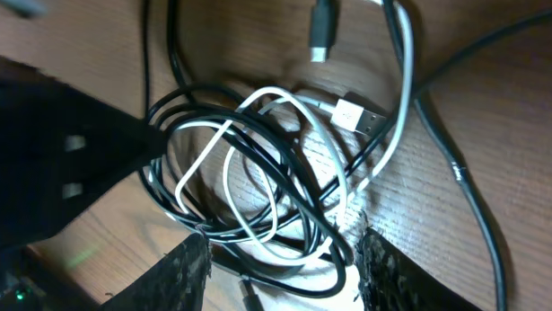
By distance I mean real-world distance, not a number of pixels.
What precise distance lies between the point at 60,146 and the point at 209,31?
113mm

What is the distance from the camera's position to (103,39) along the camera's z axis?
22.4 centimetres

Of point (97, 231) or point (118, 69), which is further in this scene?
point (97, 231)

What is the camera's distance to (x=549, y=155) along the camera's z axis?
0.405 ft

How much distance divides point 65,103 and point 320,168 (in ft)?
0.411

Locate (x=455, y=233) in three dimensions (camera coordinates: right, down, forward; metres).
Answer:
(0.092, 0.040, 0.148)

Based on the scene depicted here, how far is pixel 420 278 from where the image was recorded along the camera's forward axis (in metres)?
0.063

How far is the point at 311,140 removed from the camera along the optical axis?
0.559 ft

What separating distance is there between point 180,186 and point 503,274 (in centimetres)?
19.1

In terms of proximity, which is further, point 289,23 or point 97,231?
point 97,231

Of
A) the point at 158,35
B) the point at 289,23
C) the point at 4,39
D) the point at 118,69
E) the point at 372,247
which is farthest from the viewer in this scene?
the point at 4,39

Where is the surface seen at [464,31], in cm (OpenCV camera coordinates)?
(8.2, -5.4, 12.6)

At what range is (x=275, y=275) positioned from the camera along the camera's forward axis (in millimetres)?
206

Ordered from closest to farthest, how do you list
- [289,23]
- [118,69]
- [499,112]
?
[499,112] < [289,23] < [118,69]

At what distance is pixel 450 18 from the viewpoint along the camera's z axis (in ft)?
0.415

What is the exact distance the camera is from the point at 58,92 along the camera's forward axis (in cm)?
9.6

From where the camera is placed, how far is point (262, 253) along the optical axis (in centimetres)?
20.7

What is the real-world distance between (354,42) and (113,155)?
132mm

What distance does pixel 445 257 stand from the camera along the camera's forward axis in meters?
0.153

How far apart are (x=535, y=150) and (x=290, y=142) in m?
0.115

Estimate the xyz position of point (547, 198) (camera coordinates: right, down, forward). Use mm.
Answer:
(120, 19, 128)

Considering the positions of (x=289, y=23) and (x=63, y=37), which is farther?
(x=63, y=37)

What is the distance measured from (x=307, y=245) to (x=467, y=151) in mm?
102
